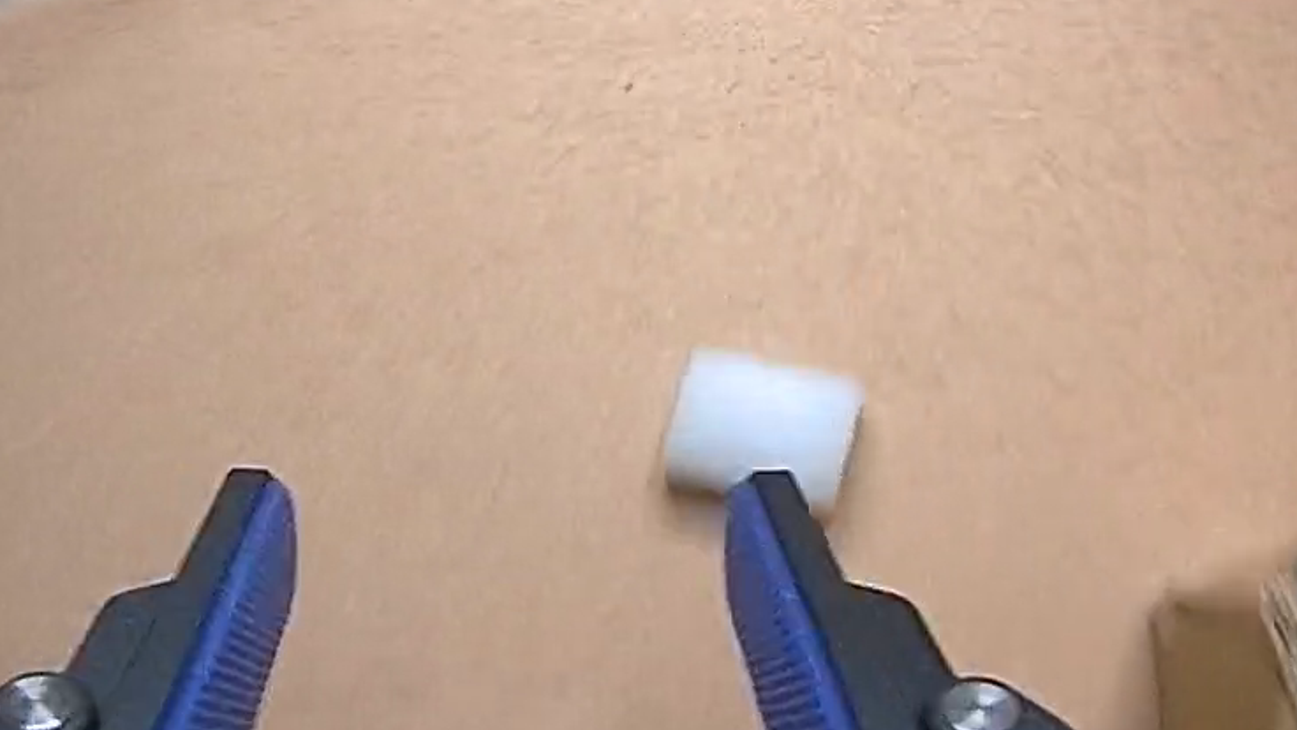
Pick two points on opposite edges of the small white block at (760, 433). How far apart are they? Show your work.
Actual size ≈ 3.0 cm
Edges: (670, 413), (851, 454)
Apparent size = √((851 − 670)² + (454 − 413)²) = 186 px
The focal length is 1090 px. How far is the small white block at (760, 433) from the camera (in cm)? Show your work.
Depth = focal length × actual size ÷ apparent size = 1090 × 3.0 ÷ 186 = 17.6 cm
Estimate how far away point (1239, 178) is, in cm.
16.0
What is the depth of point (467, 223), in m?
0.207
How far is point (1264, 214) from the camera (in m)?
0.157
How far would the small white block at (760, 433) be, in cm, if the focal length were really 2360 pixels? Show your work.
Depth = focal length × actual size ÷ apparent size = 2360 × 3.0 ÷ 186 = 38.1 cm
